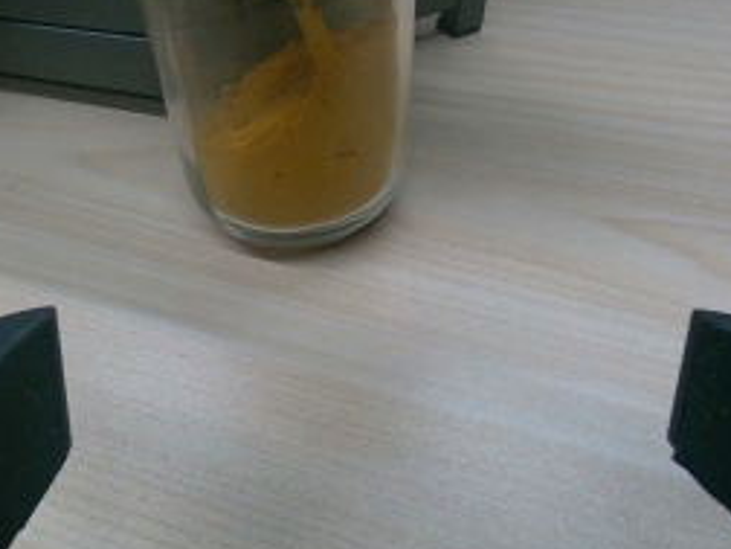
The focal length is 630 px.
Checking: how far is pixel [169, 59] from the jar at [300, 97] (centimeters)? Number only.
3.0
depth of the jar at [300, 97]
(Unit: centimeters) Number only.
13.1
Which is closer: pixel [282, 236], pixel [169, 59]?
pixel [169, 59]
